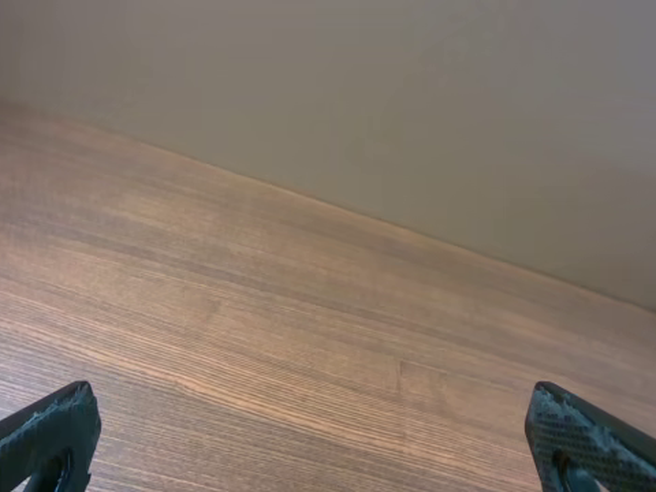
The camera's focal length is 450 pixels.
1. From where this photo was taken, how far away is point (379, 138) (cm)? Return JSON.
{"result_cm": 57.6}
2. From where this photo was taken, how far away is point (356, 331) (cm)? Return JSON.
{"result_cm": 40.4}
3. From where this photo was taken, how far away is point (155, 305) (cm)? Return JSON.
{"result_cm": 35.1}
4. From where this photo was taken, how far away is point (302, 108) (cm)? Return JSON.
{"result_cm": 56.6}
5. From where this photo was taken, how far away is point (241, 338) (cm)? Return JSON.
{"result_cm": 35.1}
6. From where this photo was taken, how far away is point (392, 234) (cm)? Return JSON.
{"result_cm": 61.0}
